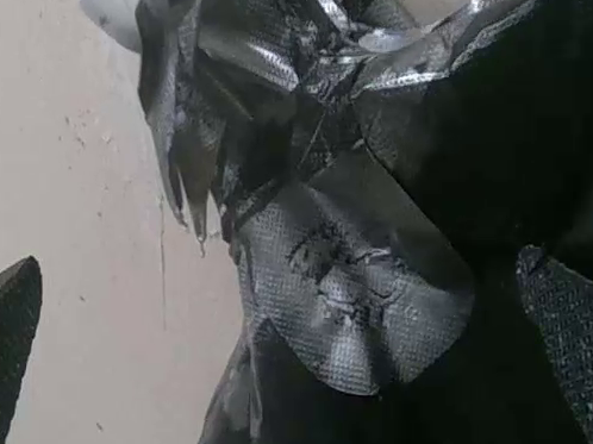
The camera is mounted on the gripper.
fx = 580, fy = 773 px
depth of the spot at pixel (407,275)
A. 25.3 centimetres
B. 46.5 centimetres
C. 13.7 centimetres
D. 85.5 centimetres
C
depth of the spot at pixel (354,22)
A. 29.2 centimetres
B. 6.6 centimetres
C. 13.9 centimetres
C
depth of the spot at pixel (244,79)
A. 3.2 centimetres
B. 6.6 centimetres
C. 13.3 centimetres
C
depth of the spot at pixel (459,261)
A. 13.2 centimetres
B. 2.9 centimetres
C. 6.2 centimetres
A
depth of the spot at pixel (254,132)
A. 13.7 centimetres
B. 27.4 centimetres
A
depth of the spot at pixel (287,62)
A. 60.1 centimetres
B. 13.3 centimetres
C. 36.3 centimetres
D. 22.0 centimetres
B
